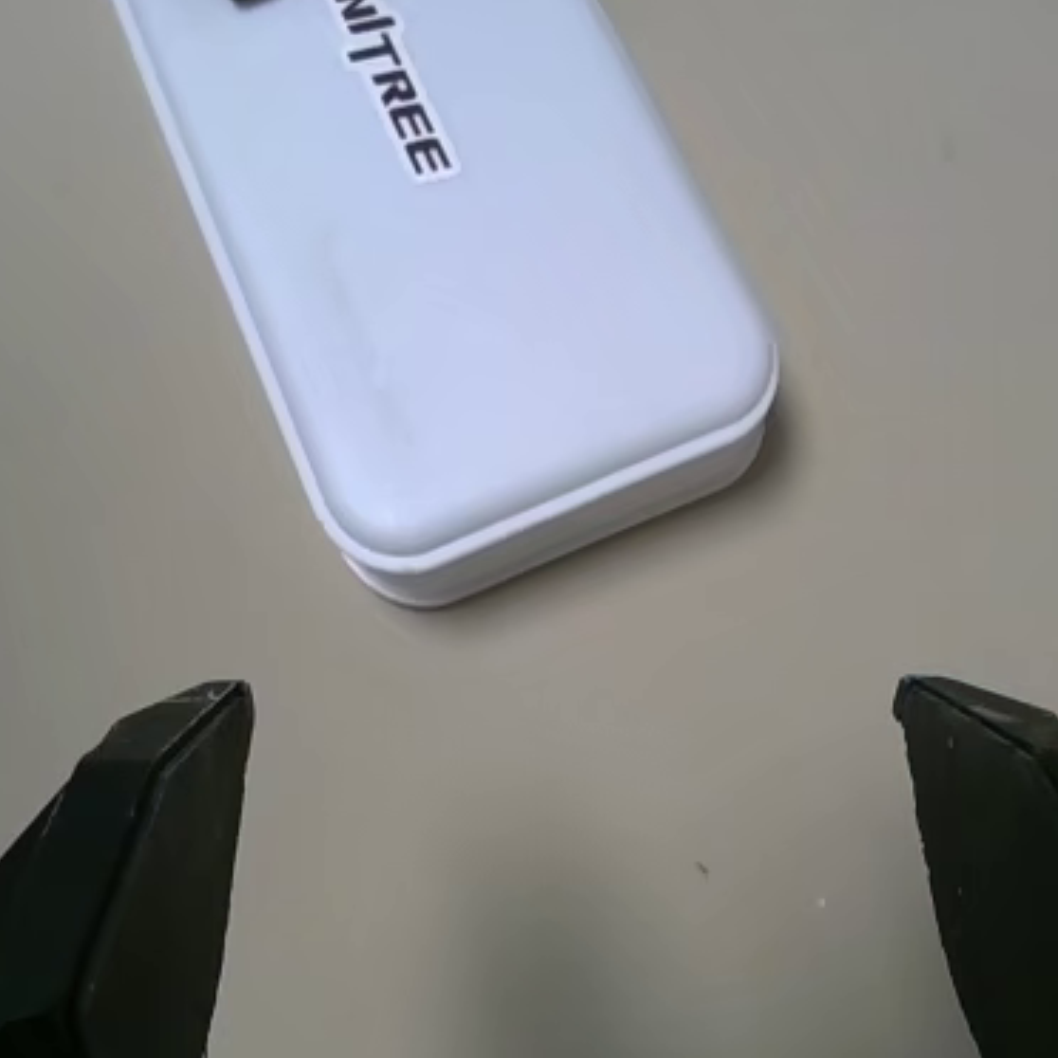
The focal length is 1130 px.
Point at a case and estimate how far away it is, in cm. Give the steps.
Pixel: (453, 257)
Edge pixels: (235, 307), (665, 135)
Span in the image = √((665 - 235)² + (307 - 135)²) = 463 px
Physical span ≈ 8.9 cm
Distance = focal length · physical span / span in the image = 1130 · 8.9 / 463 = 21.7 cm
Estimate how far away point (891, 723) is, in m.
0.194
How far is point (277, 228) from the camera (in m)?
0.213
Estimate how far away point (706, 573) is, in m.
0.205
